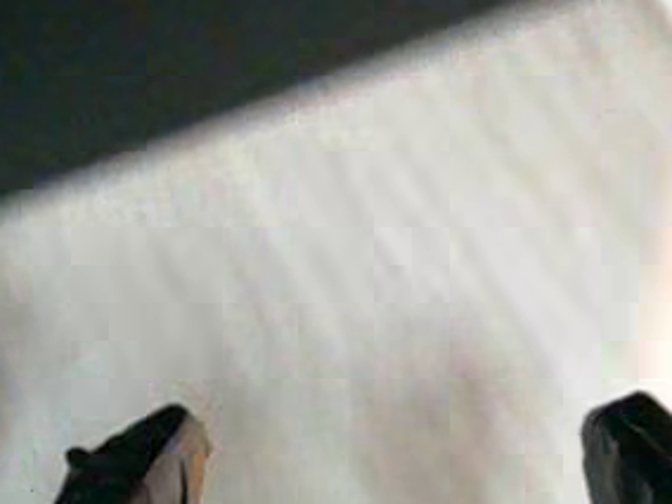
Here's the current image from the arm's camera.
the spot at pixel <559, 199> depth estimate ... 857 millimeters.
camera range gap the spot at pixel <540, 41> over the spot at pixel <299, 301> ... 173 millimeters.
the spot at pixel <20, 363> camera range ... 724 millimeters.
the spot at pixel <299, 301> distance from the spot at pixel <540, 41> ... 376 millimeters.
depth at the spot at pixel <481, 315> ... 787 millimeters.
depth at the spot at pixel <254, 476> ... 691 millimeters.
